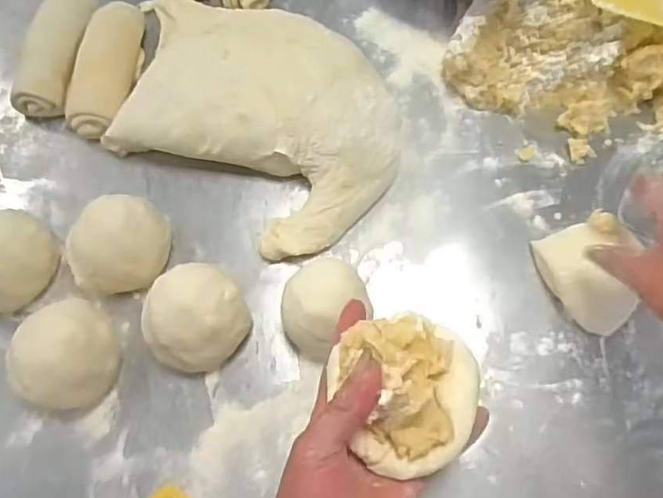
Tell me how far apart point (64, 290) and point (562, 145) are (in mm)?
487

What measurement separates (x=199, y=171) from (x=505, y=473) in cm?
37.7

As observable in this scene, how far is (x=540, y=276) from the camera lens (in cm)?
53.2

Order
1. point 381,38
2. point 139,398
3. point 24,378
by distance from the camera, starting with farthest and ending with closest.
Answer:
point 381,38, point 139,398, point 24,378

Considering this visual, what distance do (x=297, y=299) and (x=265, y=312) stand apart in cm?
6.4

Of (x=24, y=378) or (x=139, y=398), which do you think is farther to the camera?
(x=139, y=398)

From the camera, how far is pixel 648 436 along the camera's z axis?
19.30 inches

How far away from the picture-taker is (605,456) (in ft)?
1.601

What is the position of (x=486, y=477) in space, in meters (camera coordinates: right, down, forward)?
(0.123, 0.182, 0.486)

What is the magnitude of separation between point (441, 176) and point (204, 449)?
0.323 meters

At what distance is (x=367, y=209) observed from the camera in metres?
0.555

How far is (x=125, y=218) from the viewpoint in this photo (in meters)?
0.490

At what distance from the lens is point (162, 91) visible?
53.5 cm

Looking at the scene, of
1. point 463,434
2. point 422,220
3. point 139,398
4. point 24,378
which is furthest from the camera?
point 422,220

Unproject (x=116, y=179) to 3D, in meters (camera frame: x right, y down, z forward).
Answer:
(-0.208, -0.068, 0.567)

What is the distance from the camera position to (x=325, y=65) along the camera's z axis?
547 millimetres

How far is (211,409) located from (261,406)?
1.63 inches

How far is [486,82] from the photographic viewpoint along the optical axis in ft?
1.872

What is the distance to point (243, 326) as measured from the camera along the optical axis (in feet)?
1.630

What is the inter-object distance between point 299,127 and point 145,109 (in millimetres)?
145

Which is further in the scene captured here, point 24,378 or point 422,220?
point 422,220

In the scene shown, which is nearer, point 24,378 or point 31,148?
point 24,378

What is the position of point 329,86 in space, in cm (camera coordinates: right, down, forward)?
(-0.2, -15.0, 53.9)
